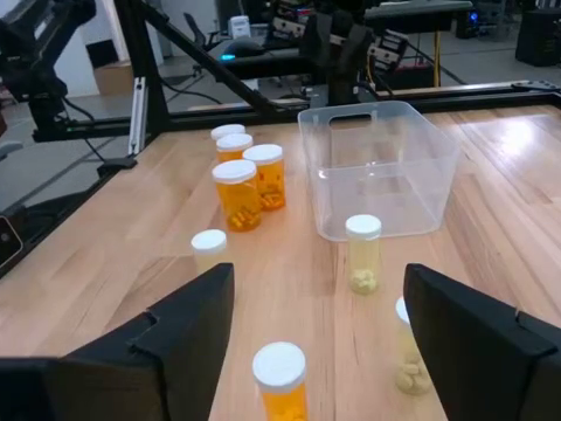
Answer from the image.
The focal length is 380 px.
Question: How far must I push the gripper forward so the fingertips line up with the small bottles at 362,253? Measure in millimeters.
Answer: 159

Question: Measure the sideways offset of the small bottles at 362,253 from the jaws. Measure in millimeters. Positive means right.
Answer: 45

